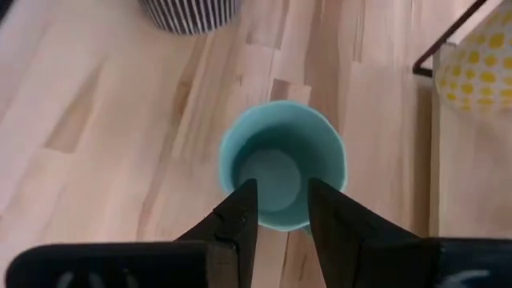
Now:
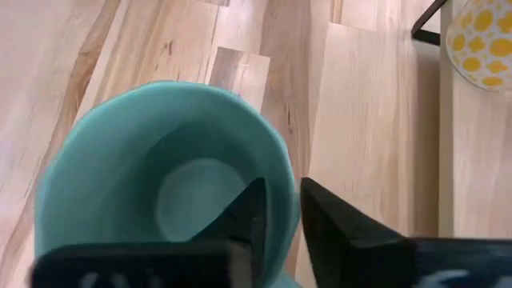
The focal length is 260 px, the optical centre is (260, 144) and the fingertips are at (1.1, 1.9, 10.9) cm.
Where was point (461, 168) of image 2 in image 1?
[444, 171]
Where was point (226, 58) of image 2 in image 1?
[279, 87]
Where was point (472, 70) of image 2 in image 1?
[452, 100]
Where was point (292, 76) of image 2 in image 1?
[327, 101]
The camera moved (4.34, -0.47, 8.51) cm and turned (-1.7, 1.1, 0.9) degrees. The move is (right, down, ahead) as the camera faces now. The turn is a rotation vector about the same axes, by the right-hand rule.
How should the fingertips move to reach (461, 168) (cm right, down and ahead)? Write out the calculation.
In image 1: (444, 171)
Lens distortion: small
Corrected for the turn = (444, 171) rotated by (1.7, -1.1, -0.9) degrees = (437, 160)
Parallax in x = 437 − 461 = -24 px
Pixels from centre = 437 − 260 = 177 px
Depth = (focal length × move right − pixels from centre × move ahead) ÷ parallax = (260 × 4.34 − 177 × 8.51) ÷ (-24) = (1128.4 − 1506.27) ÷ (-24) = -377.87 ÷ (-24) = 15.7 cm
Right of the camera = (x − centre x) × depth ÷ focal length = (461 − 260) × 15.7 ÷ 260 = 12.1 cm
Down from the camera = (y − centre y) × depth ÷ focal length = (168 − 144) × 15.7 ÷ 260 = 1.4 cm
Offset = (right, down, depth) − fingertips = (12.1, 1.4, 15.7) − (1.1, 1.9, 10.9) = (11.0, -0.5, 4.8) cm
Would closing now pinch that exact spot? no
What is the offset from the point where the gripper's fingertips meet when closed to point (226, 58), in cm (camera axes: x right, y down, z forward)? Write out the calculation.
In image 1: (279, 87)
Lens distortion: small
Corrected for the turn = (279, 87) rotated by (1.7, -1.1, -0.9) degrees = (273, 79)
Parallax in x = 273 − 226 = 47 px
Pixels from centre = 273 − 260 = 13 px
Depth = (focal length × move right − pixels from centre × move ahead) ÷ parallax = (260 × 4.34 − 13 × 8.51) ÷ 47 = (1128.4 − 110.63) ÷ 47 = 1017.77 ÷ 47 = 21.7 cm
Right of the camera = (x − centre x) × depth ÷ focal length = (226 − 260) × 21.7 ÷ 260 = -2.8 cm
Down from the camera = (y − centre y) × depth ÷ focal length = (58 − 144) × 21.7 ÷ 260 = -7.2 cm
Offset = (right, down, depth) − fingertips = (-2.8, -7.2, 21.7) − (1.1, 1.9, 10.9) = (-3.9, -9.1, 10.8) cm
Would closing now pinch that exact spot? no
